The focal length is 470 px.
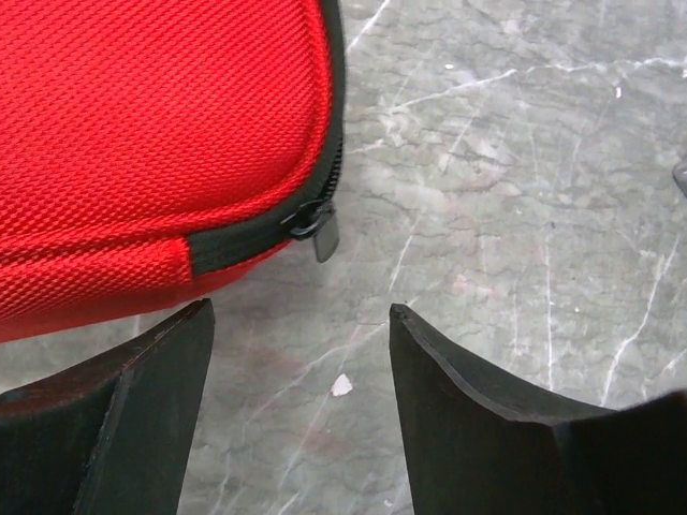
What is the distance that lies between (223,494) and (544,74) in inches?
11.28

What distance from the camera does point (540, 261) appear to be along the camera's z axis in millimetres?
261

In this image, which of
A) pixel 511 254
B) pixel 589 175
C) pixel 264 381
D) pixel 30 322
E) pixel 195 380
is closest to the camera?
pixel 30 322

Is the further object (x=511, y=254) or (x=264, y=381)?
(x=511, y=254)

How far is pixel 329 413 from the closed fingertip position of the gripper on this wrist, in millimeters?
74

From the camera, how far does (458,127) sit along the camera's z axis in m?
0.256

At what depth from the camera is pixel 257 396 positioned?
0.192m

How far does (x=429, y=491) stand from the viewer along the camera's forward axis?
0.097 meters

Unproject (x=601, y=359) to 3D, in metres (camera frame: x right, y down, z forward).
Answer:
(0.143, 0.057, 0.265)

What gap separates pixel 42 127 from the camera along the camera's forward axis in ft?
0.298

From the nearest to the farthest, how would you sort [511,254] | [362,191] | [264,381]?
[264,381] < [362,191] < [511,254]

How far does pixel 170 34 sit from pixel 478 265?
0.614ft

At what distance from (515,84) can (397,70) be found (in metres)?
0.078

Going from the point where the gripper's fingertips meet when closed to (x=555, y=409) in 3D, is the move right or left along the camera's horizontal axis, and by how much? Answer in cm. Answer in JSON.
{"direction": "right", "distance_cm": 4.6}

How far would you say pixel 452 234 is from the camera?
242mm

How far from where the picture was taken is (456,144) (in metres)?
0.254

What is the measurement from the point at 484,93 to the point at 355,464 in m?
0.208

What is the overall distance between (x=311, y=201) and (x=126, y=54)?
53mm

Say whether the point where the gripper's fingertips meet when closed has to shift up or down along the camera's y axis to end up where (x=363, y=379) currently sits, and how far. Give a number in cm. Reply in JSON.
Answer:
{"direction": "down", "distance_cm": 3.7}

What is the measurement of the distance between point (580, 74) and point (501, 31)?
0.061 metres

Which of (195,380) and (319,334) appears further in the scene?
(319,334)

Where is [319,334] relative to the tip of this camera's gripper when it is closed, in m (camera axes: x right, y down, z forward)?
(0.004, 0.016, 0.058)

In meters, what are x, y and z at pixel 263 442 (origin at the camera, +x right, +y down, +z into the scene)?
(-0.033, 0.076, 0.190)

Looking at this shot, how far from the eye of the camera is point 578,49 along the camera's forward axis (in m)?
0.304

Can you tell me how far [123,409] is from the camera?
0.266ft

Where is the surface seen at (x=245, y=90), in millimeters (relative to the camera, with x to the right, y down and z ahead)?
(-24, -40, 110)

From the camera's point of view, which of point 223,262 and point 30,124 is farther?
point 223,262
